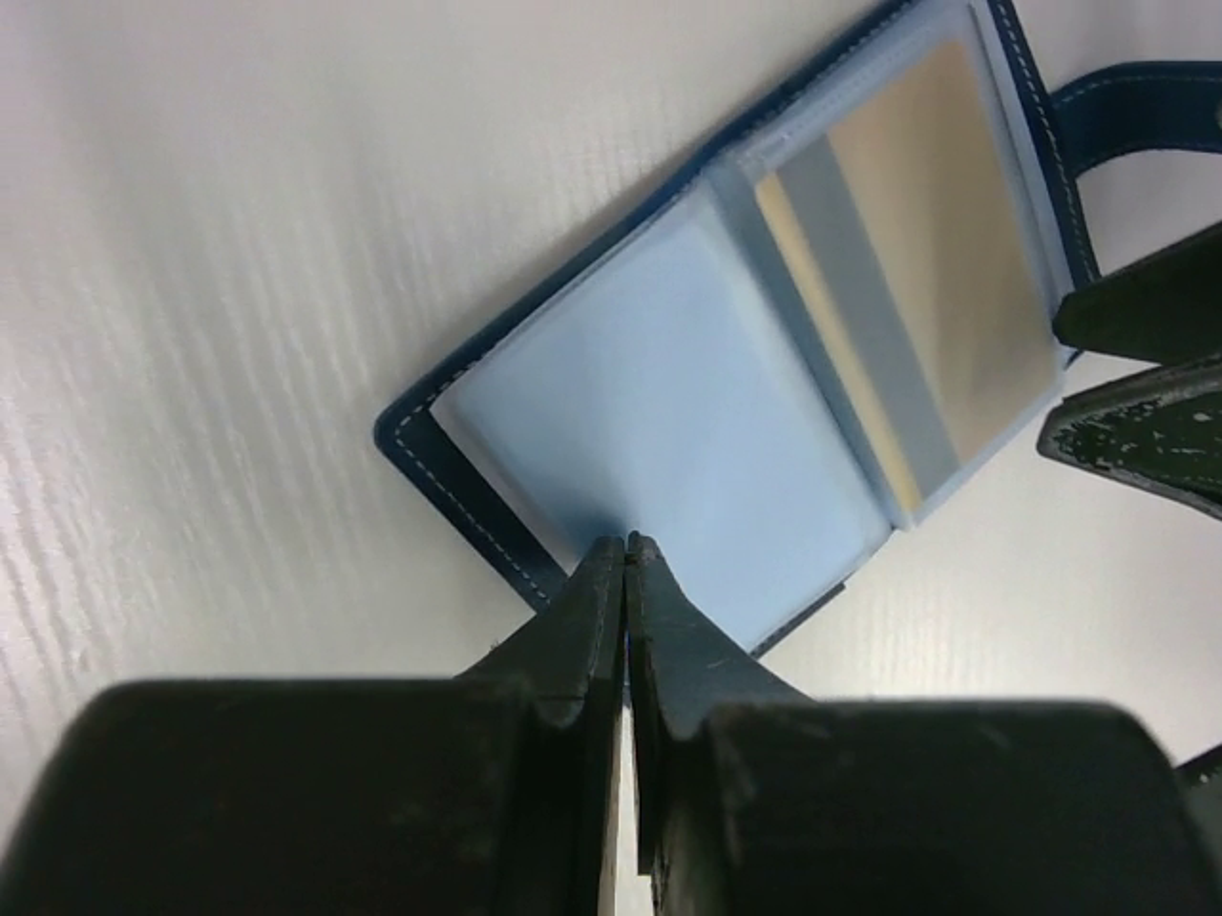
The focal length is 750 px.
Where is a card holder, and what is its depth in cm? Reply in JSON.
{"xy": [783, 361], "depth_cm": 15.6}
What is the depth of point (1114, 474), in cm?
14.7
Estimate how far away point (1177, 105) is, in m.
0.168
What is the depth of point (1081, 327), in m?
0.176
